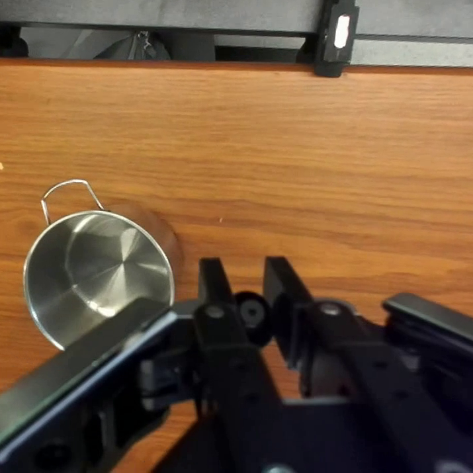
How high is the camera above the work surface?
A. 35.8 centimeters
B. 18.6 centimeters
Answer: A
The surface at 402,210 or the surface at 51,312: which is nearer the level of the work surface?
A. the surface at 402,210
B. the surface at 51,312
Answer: A
